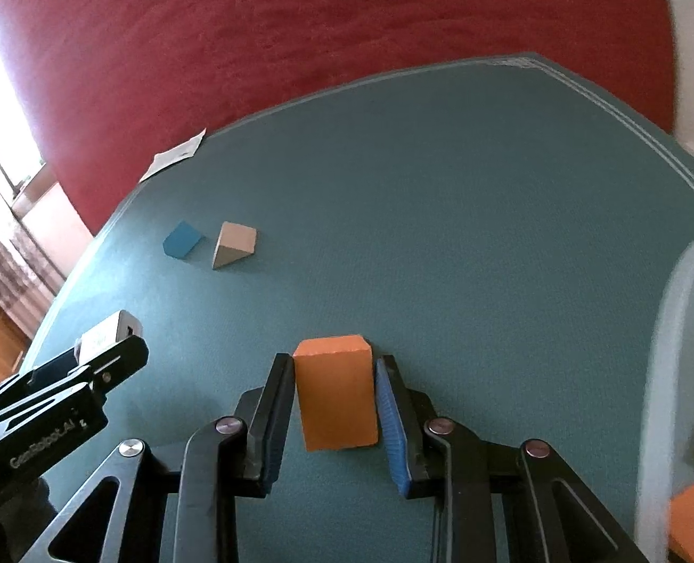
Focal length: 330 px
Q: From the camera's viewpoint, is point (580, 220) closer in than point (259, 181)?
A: yes
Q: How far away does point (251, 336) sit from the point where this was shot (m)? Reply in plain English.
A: Relative to the camera, point (251, 336) sits at a depth of 0.185 m.
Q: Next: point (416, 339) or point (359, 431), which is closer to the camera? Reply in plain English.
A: Out of point (416, 339) and point (359, 431), closest to the camera is point (359, 431).
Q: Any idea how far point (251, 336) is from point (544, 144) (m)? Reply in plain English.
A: The 3D distance between point (251, 336) and point (544, 144) comes to 0.276 m.
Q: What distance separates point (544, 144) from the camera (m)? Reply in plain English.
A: The distance between the lens and point (544, 144) is 0.230 m.
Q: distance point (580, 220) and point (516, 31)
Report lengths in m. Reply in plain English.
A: A string stretched from point (580, 220) to point (516, 31) would measure 0.511 m.
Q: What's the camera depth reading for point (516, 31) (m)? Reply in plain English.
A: Relative to the camera, point (516, 31) sits at a depth of 0.410 m.
